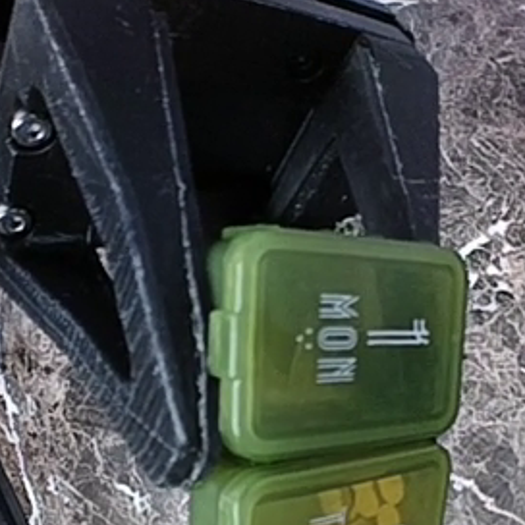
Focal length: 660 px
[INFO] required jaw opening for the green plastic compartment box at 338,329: 2.8 centimetres
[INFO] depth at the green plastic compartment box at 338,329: 8.4 centimetres
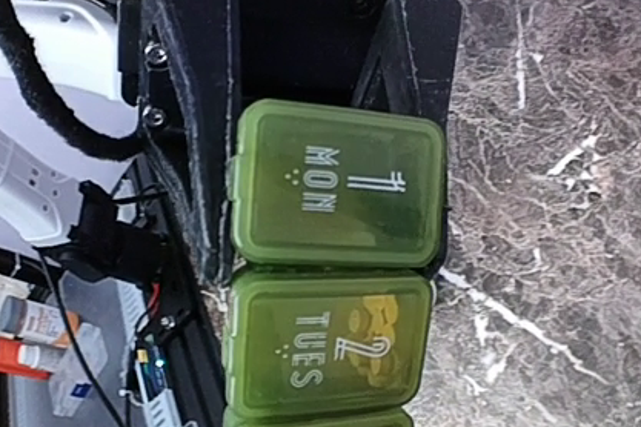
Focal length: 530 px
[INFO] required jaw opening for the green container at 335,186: 2.8 centimetres
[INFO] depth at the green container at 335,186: 9.2 centimetres
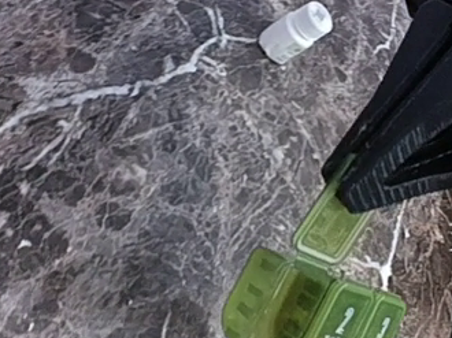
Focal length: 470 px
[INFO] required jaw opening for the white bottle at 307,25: 2.9 centimetres
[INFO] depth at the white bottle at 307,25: 32.6 centimetres
